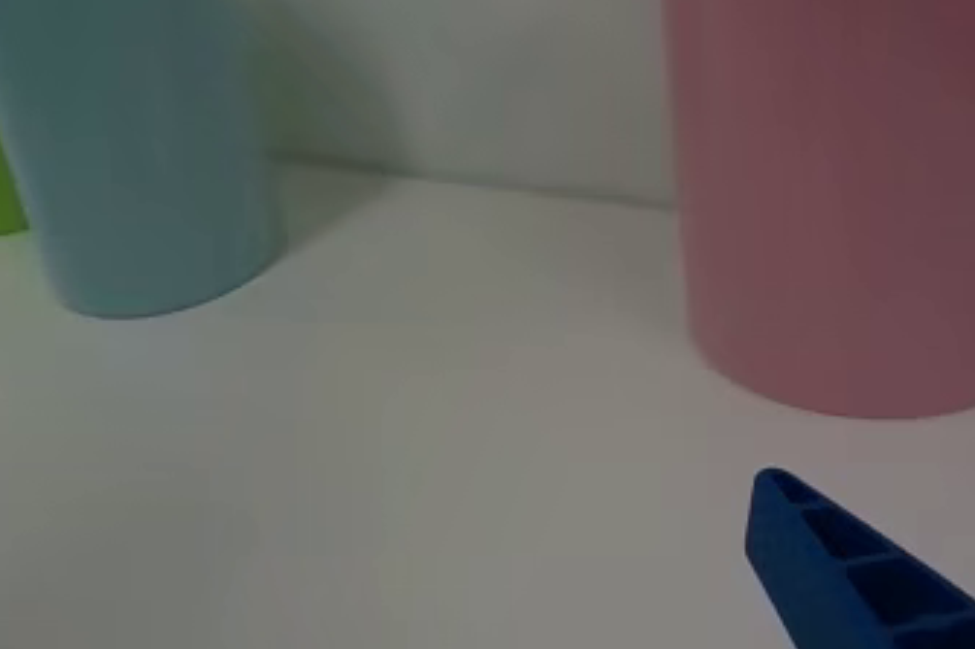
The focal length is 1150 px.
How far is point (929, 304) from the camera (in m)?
0.416
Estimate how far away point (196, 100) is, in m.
0.590
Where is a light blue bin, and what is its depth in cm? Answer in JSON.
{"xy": [114, 71], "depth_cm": 55.9}
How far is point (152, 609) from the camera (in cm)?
43.7
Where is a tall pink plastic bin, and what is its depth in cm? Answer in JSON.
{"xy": [851, 45], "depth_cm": 37.1}
